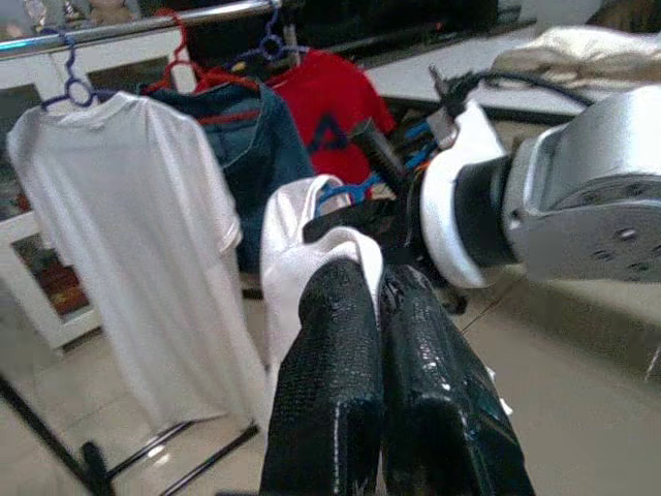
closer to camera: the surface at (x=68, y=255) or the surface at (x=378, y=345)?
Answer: The surface at (x=378, y=345)
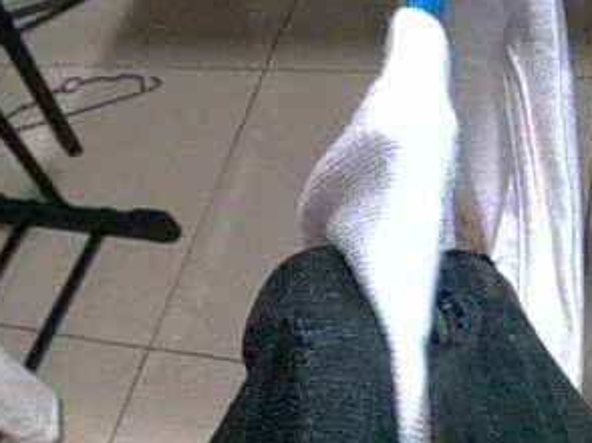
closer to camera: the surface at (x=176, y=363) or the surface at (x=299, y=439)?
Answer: The surface at (x=299, y=439)
